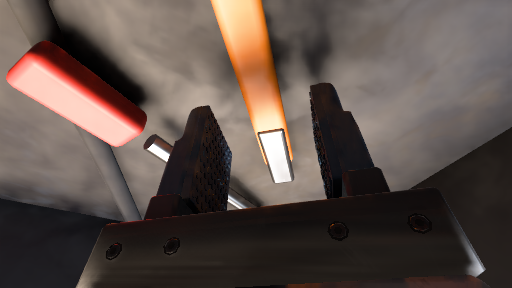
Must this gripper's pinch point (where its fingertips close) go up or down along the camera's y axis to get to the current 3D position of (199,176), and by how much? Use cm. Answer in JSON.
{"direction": "down", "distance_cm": 2.3}

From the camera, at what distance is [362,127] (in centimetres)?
17.2

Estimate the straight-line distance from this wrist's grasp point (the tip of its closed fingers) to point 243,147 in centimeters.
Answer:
6.0

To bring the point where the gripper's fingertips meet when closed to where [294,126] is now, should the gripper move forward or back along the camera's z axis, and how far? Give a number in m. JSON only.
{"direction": "forward", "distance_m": 0.041}

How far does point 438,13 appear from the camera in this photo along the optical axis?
0.119 m

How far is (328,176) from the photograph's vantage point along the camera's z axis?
87 mm

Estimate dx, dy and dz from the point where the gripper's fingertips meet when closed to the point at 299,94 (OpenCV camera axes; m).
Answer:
(0.021, -0.020, 0.022)

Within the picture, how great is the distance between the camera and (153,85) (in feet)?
0.488

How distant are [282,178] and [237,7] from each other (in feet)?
0.415

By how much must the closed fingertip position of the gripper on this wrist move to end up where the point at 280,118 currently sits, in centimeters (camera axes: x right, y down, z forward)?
(1.0, -0.5, 2.4)

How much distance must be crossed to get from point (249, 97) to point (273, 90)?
0.014 meters

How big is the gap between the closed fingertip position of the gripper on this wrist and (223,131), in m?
0.053

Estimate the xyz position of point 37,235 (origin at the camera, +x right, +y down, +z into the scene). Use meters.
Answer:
(-0.208, 0.087, 0.238)

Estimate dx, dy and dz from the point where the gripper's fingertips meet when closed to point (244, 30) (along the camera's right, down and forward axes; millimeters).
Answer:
(-10, -42, -16)

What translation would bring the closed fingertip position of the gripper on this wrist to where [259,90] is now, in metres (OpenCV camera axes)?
(-0.003, -0.019, 0.008)

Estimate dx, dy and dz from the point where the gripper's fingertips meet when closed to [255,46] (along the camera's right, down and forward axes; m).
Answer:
(-0.005, -0.037, -0.010)

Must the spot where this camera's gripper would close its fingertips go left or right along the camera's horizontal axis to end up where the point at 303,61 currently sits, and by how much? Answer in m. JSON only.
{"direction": "right", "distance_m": 0.021}

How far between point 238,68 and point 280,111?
0.124ft

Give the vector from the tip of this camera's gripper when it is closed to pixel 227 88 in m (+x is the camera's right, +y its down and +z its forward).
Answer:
(-0.022, -0.023, 0.019)

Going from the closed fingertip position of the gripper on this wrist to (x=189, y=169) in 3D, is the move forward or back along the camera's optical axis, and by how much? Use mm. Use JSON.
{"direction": "back", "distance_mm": 36}
